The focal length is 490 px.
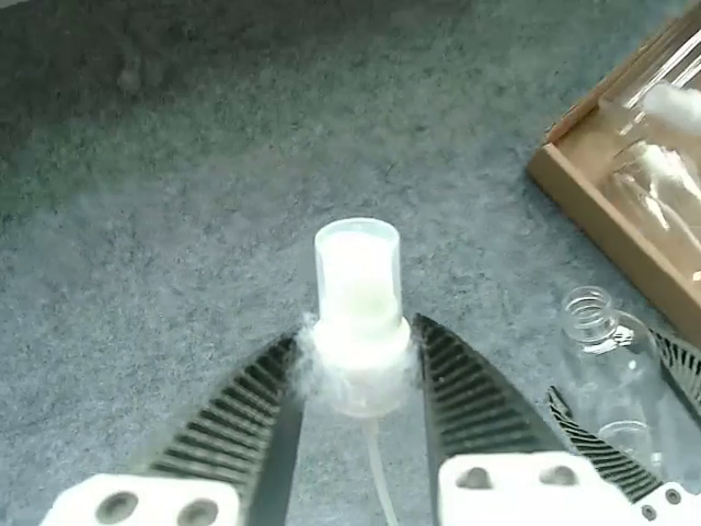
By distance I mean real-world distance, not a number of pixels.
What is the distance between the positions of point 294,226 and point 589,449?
0.21 metres

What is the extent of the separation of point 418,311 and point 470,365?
0.667 feet

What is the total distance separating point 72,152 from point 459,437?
0.35 meters

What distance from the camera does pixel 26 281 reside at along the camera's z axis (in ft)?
1.09

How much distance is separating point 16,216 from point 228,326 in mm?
167

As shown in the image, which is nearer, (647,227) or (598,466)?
(598,466)

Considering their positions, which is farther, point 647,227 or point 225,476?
point 647,227

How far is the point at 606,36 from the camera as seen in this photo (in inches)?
13.00

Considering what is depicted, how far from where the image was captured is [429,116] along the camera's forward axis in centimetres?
33.1

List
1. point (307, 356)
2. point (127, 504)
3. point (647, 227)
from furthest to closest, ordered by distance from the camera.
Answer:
point (647, 227)
point (307, 356)
point (127, 504)

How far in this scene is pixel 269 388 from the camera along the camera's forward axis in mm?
108

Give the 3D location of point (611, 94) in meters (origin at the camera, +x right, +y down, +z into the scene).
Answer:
(0.163, -0.105, 0.310)

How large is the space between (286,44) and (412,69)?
8.9cm

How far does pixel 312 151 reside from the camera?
0.33m

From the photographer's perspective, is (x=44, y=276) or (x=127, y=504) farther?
(x=44, y=276)

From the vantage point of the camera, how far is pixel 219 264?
0.33 metres

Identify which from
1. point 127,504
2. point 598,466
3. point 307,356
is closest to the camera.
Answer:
point 127,504

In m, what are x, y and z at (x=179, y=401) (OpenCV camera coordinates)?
(-0.108, 0.088, 0.314)

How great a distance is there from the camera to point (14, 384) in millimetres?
322

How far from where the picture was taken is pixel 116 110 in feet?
1.13

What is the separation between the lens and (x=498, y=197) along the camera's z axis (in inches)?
12.62

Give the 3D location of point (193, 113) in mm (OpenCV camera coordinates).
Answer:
(-108, -103, 341)

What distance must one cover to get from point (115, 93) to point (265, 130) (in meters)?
0.11
